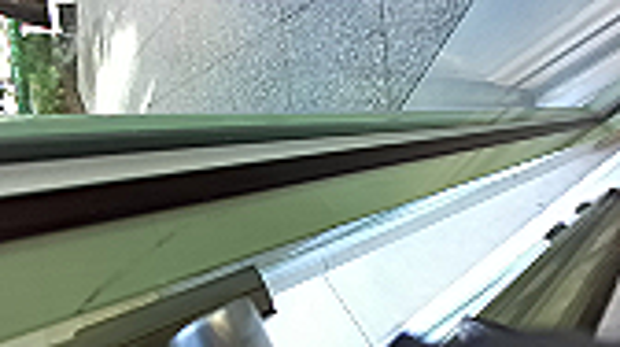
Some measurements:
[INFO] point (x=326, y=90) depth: 1204 millimeters
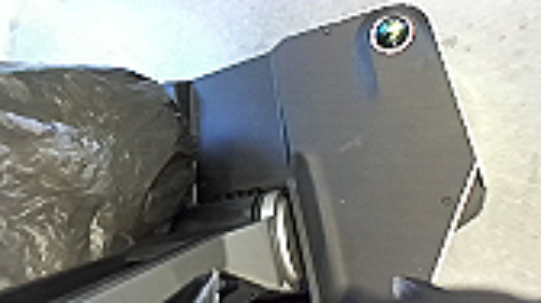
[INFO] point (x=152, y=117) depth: 327 millimeters
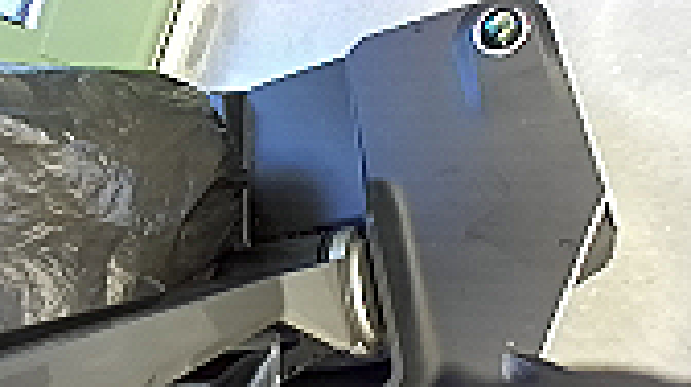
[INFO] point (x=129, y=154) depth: 293 millimeters
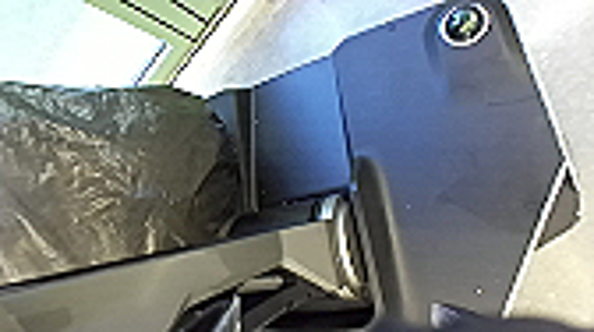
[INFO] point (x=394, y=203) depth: 408 millimeters
